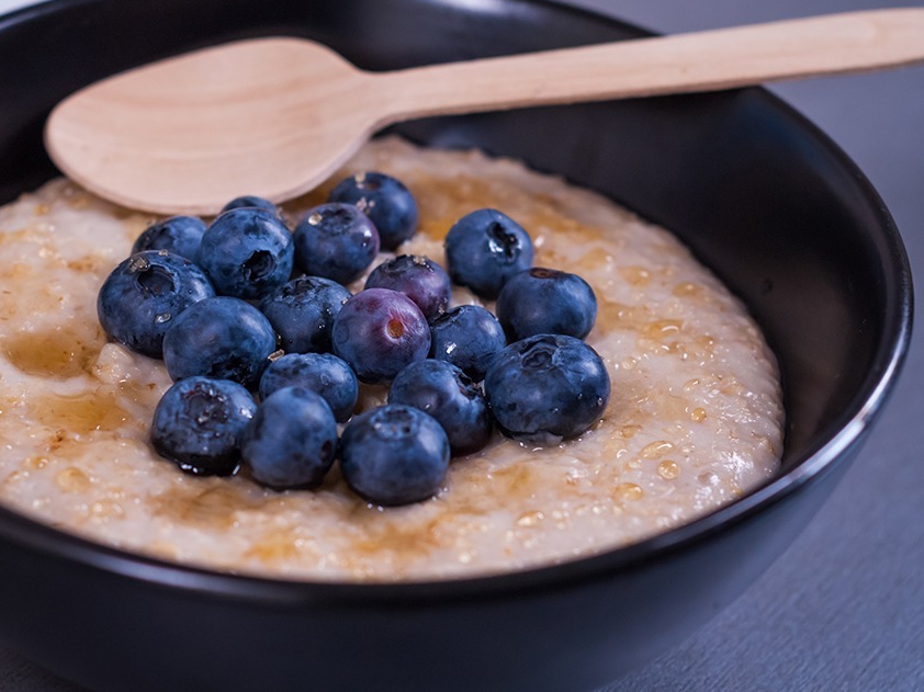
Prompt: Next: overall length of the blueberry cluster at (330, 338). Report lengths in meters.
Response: 0.067 meters end to end.

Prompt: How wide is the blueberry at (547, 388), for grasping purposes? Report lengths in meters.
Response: I'd say 0.016 meters.

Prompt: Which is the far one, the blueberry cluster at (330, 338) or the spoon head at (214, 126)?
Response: Farther: the spoon head

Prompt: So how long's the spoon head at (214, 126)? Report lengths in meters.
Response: I'd put the spoon head at (214, 126) at 0.052 meters.

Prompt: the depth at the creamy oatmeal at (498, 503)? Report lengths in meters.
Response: The depth is 0.229 meters.

